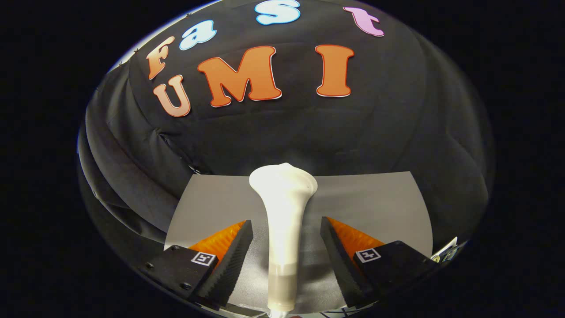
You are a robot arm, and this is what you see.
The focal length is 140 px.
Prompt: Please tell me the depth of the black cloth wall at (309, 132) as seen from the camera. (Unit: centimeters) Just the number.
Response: 79.4

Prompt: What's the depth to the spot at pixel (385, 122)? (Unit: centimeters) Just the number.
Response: 66.2

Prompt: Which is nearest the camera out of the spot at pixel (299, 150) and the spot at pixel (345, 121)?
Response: spot at pixel (345, 121)

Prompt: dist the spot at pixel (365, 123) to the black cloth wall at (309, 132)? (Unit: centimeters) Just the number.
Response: 34.5

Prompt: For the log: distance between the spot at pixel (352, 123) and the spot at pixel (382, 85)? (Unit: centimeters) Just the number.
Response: 32.6

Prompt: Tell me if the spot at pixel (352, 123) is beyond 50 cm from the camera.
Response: yes

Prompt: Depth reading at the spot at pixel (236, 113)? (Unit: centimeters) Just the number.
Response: 70.6

